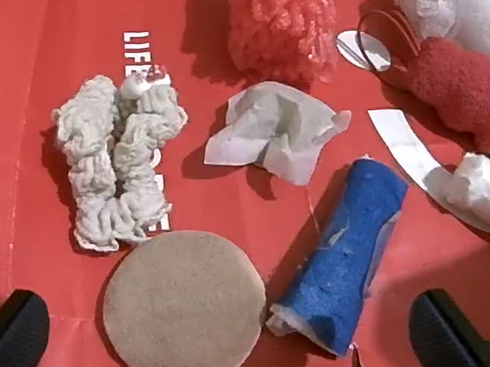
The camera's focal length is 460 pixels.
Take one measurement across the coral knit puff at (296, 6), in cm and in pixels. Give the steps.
Real size: about 4.6 cm
Opposite edges: (228, 5), (337, 8)
Size in pixels = sqrt((337 - 228)^2 + (8 - 5)^2) = 109 px
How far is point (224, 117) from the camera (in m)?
0.199
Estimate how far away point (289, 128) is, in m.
0.173
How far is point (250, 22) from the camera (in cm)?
18.1
